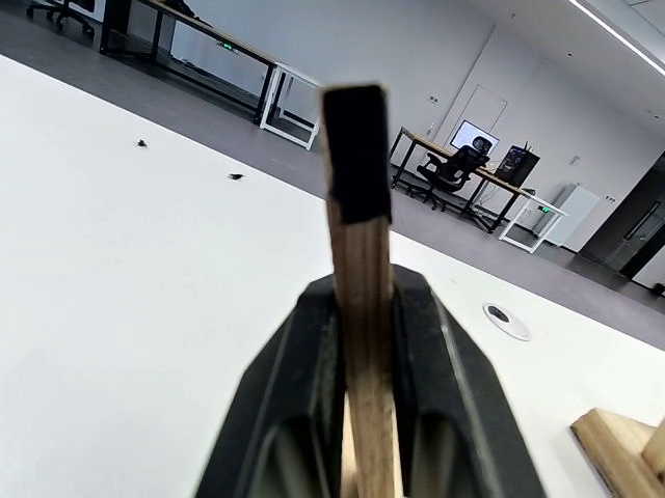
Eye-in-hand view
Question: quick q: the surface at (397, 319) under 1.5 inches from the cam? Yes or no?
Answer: No.

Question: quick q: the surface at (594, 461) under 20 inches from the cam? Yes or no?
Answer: Yes.

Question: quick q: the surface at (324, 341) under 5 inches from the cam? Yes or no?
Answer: Yes.

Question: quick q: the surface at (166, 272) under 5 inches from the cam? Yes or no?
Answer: No.

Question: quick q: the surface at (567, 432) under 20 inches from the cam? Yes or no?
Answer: Yes.

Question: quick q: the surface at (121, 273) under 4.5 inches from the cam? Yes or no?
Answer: No.

